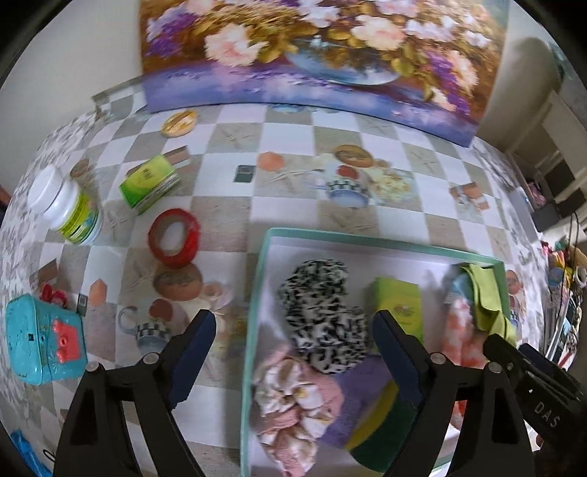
The teal-rimmed tray or the leopard-print scrunchie, farther from camera? Answer in JSON. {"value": "teal-rimmed tray"}
In the real world, how wide is the leopard-print scrunchie, in centimetres? Answer in JSON. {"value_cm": 4.5}
From this vantage point, how far off is the green-and-yellow sponge, in centimetres? Answer in JSON. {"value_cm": 12.6}
From where this photo was taken, how far away is the pink floral cloth, in centimetres? Answer in JSON. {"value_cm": 13.2}
